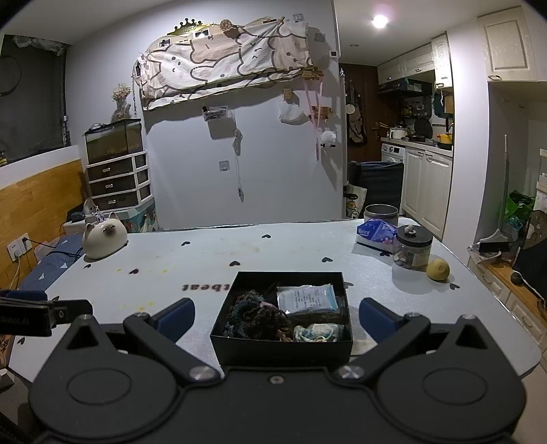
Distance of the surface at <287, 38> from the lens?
Looks like 1.02 m.
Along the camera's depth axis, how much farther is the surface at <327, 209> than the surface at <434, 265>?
The surface at <327, 209> is farther by 0.96 m.
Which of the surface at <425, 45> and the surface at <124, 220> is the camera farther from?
Probably the surface at <425, 45>.
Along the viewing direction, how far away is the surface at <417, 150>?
It's 2.18 m away.
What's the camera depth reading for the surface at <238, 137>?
Approximately 1.29 m.
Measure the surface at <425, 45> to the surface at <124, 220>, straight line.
Estimated: 2.85 m.
